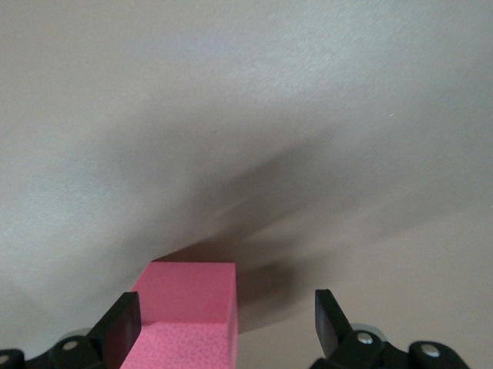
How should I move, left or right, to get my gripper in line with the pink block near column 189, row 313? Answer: Left.
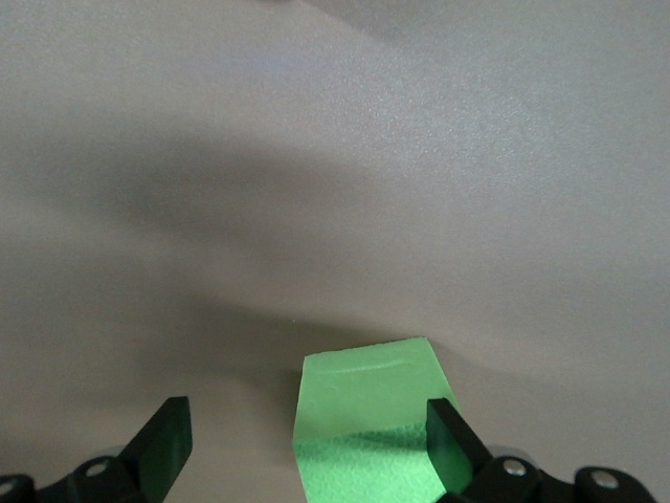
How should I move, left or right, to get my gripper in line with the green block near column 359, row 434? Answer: Right.
